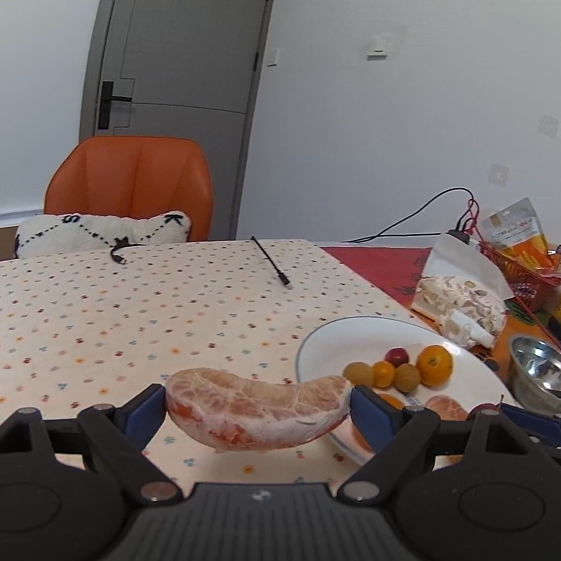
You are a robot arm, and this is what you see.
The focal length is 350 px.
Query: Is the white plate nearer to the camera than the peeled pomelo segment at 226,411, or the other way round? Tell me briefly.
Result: The peeled pomelo segment is closest.
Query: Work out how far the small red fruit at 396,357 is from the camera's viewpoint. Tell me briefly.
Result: Maybe 12 inches.
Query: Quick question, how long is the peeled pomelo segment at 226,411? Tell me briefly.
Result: 3 inches or so.
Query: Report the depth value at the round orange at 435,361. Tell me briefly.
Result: About 11 inches from the camera.
